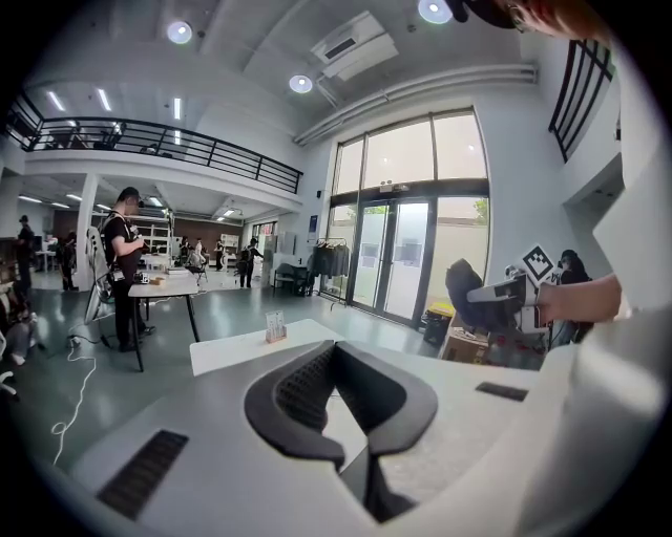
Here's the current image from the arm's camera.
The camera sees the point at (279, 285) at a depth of 14.9 ft.
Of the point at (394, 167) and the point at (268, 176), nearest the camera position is the point at (394, 167).
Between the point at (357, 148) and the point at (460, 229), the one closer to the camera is the point at (460, 229).
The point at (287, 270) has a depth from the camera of 13.6 ft.
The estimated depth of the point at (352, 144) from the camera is 12.8 ft.
